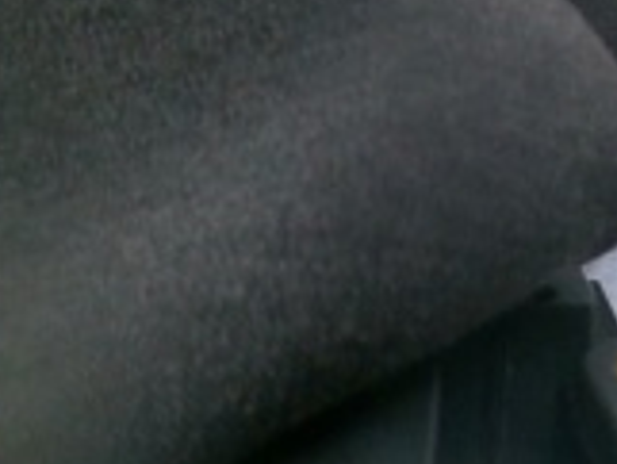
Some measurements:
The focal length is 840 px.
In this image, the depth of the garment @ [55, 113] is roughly 6.6 cm.
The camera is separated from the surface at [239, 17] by 6.7 cm.
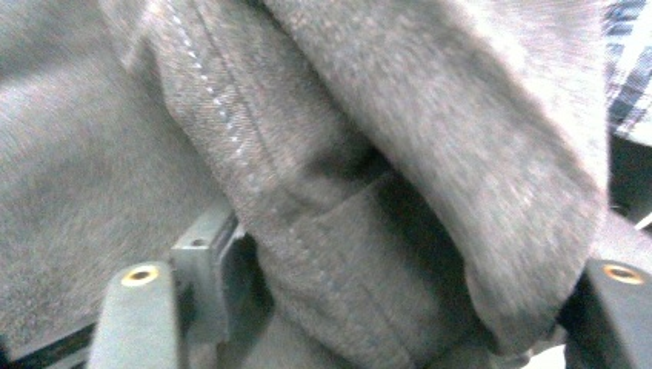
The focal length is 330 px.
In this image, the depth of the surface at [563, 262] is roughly 7.0 cm.
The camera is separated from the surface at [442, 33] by 6.7 cm.
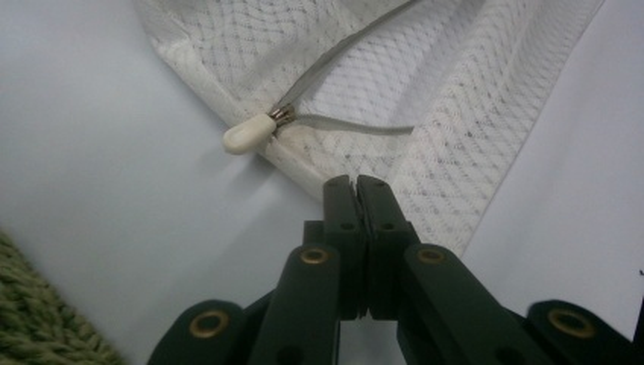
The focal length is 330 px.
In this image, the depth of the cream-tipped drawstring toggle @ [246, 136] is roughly 10.2 cm.
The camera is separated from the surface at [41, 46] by 14.8 cm.
